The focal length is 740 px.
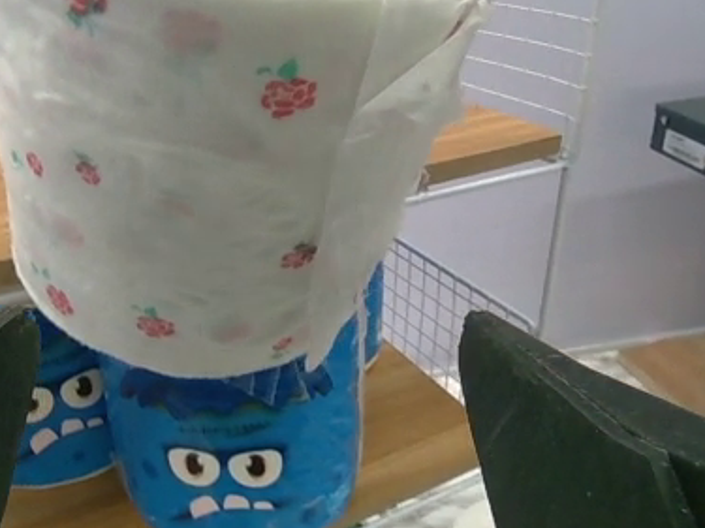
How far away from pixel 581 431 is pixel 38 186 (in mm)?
116

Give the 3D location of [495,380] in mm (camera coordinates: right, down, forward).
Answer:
(23, 19, 127)

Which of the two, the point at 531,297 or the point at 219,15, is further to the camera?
the point at 531,297

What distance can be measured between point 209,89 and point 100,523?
26.4 cm

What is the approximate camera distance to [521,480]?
0.115 metres

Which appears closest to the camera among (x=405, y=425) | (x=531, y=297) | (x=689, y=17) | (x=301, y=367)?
(x=301, y=367)

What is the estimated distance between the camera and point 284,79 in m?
0.121

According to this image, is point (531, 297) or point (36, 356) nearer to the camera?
point (36, 356)

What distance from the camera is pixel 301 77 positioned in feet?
0.399

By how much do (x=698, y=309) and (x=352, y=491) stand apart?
73.8 cm

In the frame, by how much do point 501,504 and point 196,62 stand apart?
8.8 centimetres

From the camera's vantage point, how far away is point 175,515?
0.998 ft

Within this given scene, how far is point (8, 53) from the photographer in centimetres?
12.9

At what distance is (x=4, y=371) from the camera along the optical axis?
0.413ft

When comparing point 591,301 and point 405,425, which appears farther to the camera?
point 591,301

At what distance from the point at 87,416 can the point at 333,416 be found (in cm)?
11.8

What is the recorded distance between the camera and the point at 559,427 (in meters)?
0.101

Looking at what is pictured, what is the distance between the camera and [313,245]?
160 mm

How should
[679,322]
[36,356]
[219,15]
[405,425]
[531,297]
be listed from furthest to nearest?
[679,322], [531,297], [405,425], [36,356], [219,15]

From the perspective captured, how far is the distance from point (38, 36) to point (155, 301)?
66 millimetres

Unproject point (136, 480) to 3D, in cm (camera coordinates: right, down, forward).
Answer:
(-9.2, 9.2, 30.9)

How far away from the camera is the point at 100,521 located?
1.063 feet

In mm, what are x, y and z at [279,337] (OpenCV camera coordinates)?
(-19, 18, 185)
